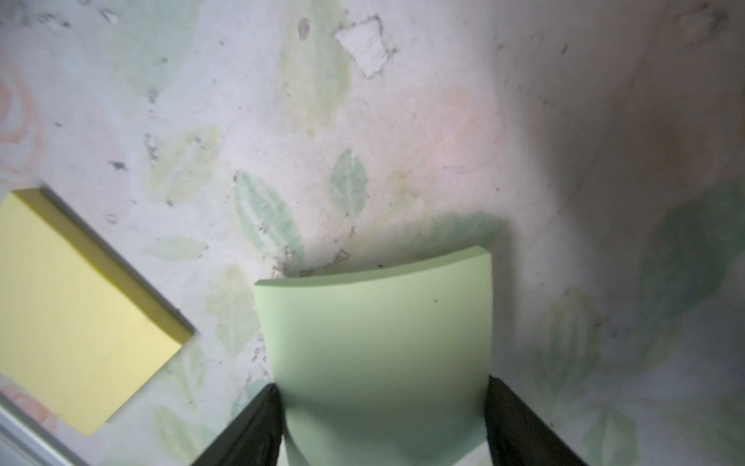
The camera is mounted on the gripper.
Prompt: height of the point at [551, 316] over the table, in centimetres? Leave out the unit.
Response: 0.0

